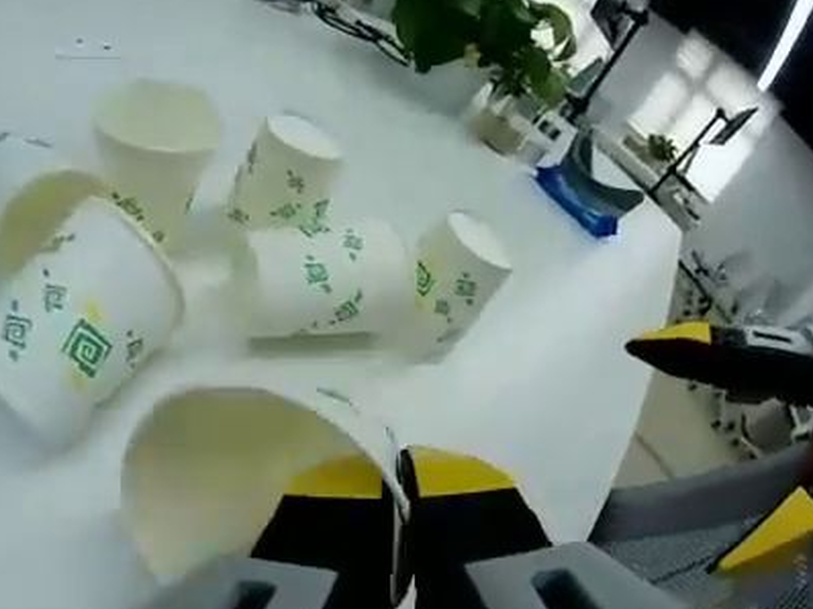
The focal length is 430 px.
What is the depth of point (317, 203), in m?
0.259
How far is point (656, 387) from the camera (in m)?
2.324
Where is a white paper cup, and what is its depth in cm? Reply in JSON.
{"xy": [311, 278], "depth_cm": 21.1}
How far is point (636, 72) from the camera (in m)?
4.373
